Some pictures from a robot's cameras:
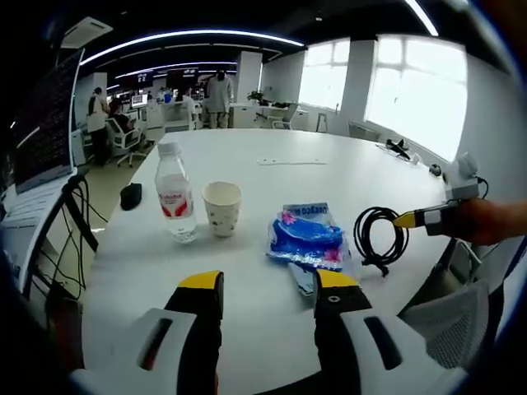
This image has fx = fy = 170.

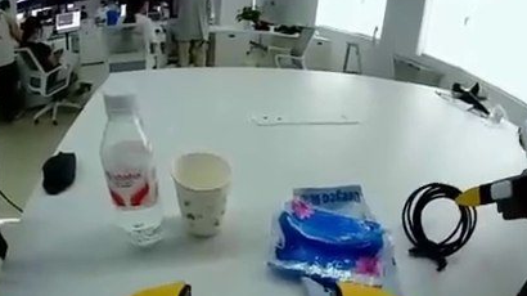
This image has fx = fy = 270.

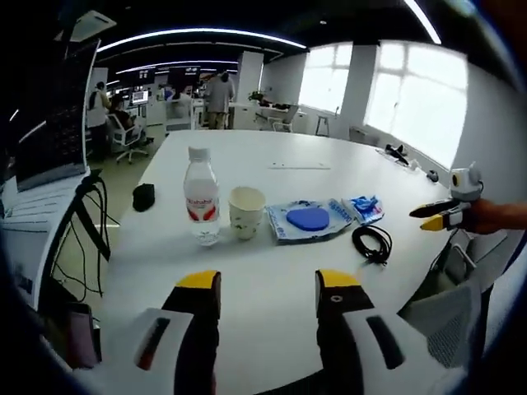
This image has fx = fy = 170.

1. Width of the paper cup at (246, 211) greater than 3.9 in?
nope
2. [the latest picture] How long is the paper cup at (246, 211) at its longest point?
About 3.9 in, I think.
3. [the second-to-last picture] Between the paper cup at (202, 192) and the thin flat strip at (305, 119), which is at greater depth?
The thin flat strip is the farther one.
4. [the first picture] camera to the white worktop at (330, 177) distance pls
22.9 in.
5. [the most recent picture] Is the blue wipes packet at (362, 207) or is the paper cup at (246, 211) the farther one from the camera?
The blue wipes packet.
